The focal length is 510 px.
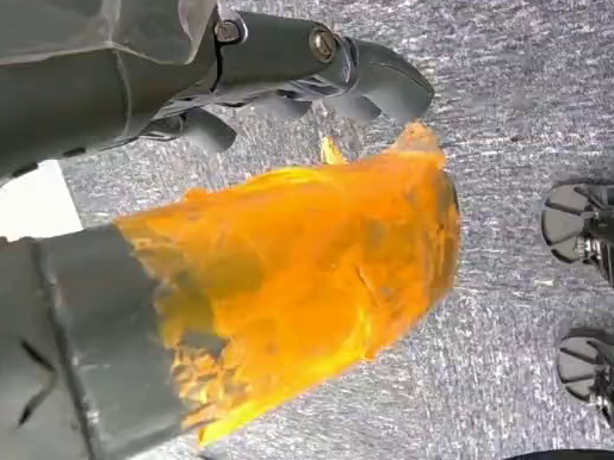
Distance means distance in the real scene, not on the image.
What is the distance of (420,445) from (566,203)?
0.50 metres

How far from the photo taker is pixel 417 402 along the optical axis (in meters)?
0.82

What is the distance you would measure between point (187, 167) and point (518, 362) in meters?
0.61

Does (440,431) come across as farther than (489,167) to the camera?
Yes

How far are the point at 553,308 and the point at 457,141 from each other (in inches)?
9.43

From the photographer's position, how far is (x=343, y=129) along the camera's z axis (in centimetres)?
69.8

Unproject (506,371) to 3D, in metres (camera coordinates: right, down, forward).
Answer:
(0.277, 0.197, 0.703)

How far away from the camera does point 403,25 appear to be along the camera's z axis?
1.996 feet

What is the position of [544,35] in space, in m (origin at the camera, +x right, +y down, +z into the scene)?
(0.242, -0.199, 0.529)

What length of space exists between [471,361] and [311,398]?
36.1 centimetres

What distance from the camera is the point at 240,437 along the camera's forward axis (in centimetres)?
118.0

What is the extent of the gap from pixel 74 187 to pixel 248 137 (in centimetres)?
55.5

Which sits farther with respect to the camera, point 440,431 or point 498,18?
point 440,431

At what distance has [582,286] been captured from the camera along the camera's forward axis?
60.2 centimetres

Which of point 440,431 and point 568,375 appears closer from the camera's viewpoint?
point 568,375

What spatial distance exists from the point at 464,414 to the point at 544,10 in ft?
1.85

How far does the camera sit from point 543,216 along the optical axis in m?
0.59

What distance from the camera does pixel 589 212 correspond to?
545mm

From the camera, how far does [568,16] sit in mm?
511

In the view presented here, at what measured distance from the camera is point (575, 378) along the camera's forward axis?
24.92 inches

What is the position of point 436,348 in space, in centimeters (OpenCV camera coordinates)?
(19.4, 17.8, 75.9)
